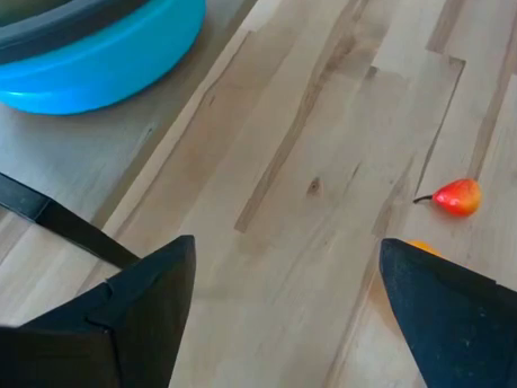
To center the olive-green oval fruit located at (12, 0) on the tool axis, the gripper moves 0.136 m to the left and 0.083 m up.
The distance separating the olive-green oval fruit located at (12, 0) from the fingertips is 0.195 m.
